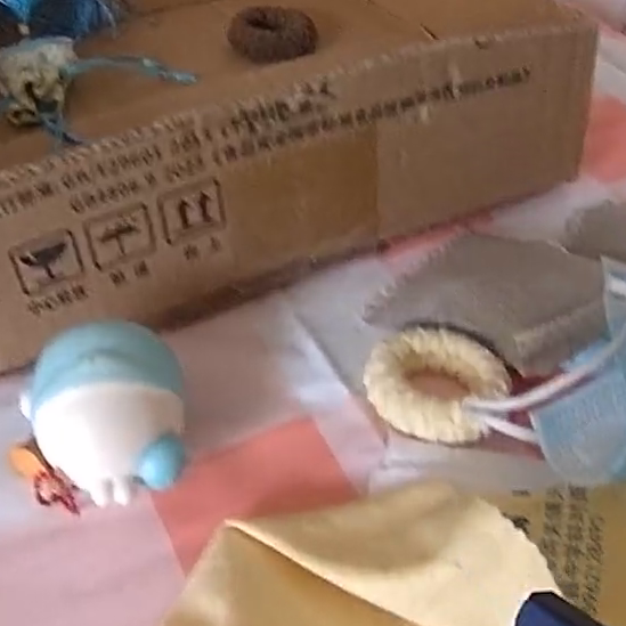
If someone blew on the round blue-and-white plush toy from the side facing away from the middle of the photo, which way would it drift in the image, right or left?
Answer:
Right.
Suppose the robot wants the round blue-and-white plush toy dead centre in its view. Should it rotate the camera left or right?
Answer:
Left.
